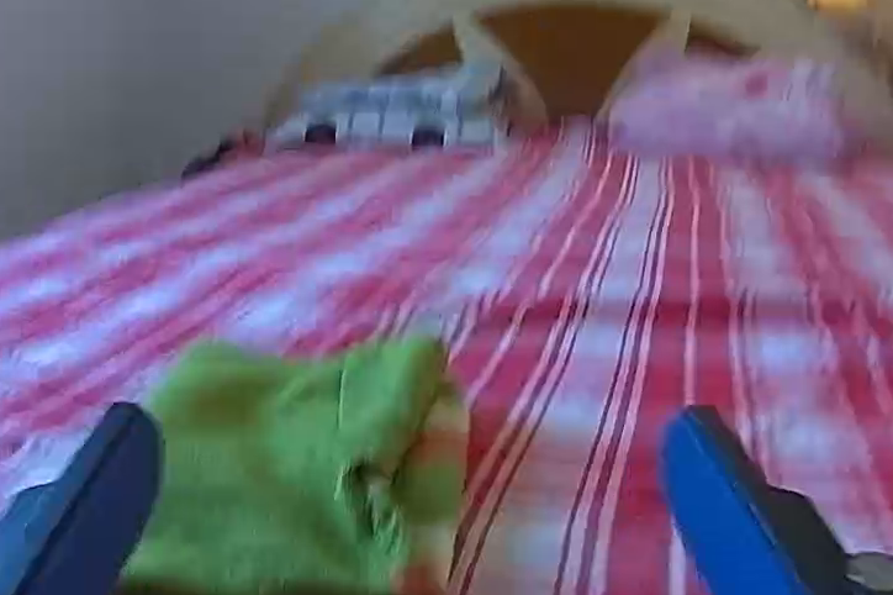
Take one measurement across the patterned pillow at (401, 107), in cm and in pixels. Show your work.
Physical size ≈ 52.9 cm
Endpoints: (296, 111), (501, 104)
Size in the image = √((501 - 296)² + (111 - 104)²) = 205 px
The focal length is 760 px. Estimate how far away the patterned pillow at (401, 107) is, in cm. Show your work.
Depth = focal length · physical size / size in the image = 760 · 52.9 / 205 = 196.1 cm
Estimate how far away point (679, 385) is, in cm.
56.3
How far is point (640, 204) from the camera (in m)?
1.17
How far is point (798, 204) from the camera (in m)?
1.13
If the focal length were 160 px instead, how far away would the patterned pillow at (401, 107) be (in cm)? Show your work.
Depth = focal length · physical size / size in the image = 160 · 52.9 / 205 = 41.3 cm
